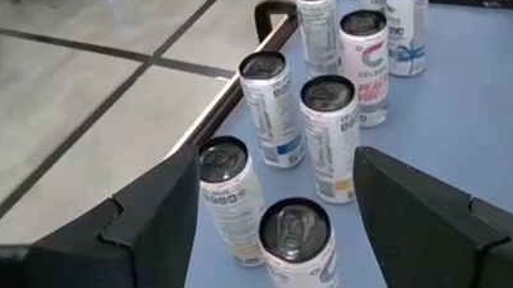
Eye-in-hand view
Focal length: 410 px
Is the gap between the fingertips and the cans seen at (326, 133) smaller than 500 millimeters?
[A] No
[B] Yes
B
